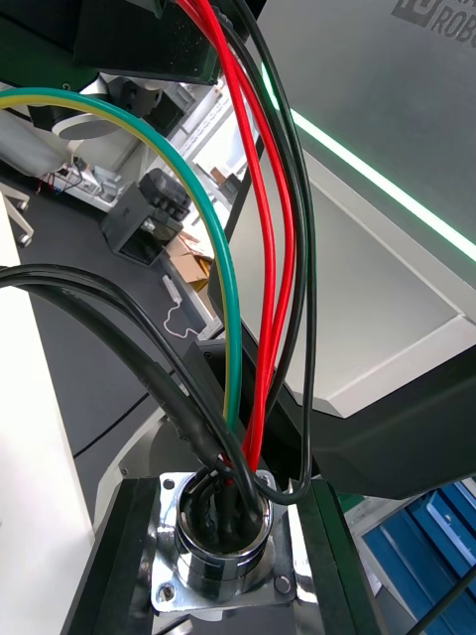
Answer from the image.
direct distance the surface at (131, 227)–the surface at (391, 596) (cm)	266.9
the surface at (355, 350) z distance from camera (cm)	16.5
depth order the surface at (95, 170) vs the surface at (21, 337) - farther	surface at (95, 170)
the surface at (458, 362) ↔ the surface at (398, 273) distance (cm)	4.0
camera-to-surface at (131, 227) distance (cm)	293.4
